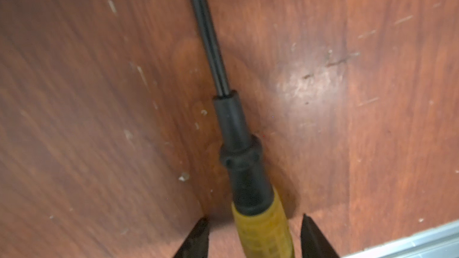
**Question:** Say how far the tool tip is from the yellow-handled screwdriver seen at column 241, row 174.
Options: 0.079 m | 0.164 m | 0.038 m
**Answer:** 0.038 m

